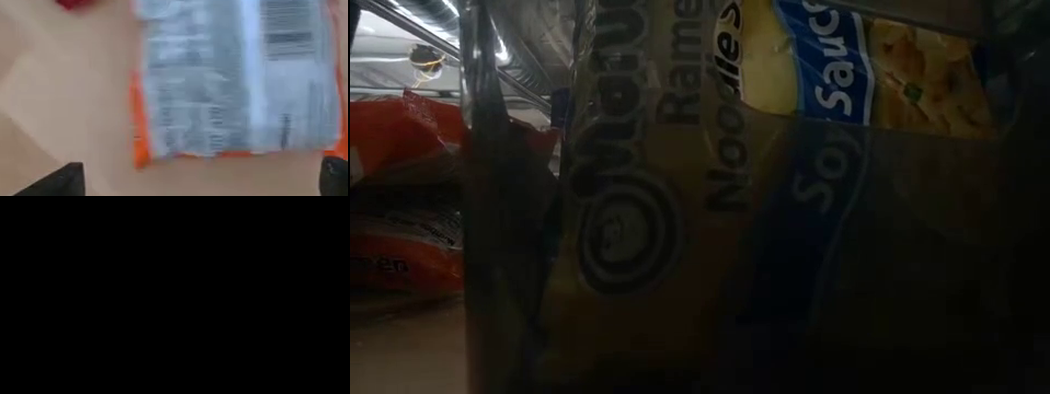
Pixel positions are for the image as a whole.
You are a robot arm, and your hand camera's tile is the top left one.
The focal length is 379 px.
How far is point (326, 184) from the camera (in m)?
0.103
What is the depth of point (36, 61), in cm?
23.1
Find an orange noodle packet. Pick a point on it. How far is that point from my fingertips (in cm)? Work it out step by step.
Where the fingertips would meet: pixel (200, 181), depth ≈ 10.9 cm
Orange noodle packet: pixel (242, 42), depth ≈ 17.5 cm
Forward = object depth − fingertip depth = 17.5 − 10.9 = 6.6 cm
Right of the fingertips ≈ 2.6 cm
Down from the fingertips ≈ -5.3 cm
Straight-line distance = √(forward² + right² + down²) = √(6.6² + 2.6² + (-5.3)²) = 8.9 cm
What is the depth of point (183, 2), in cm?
18.4
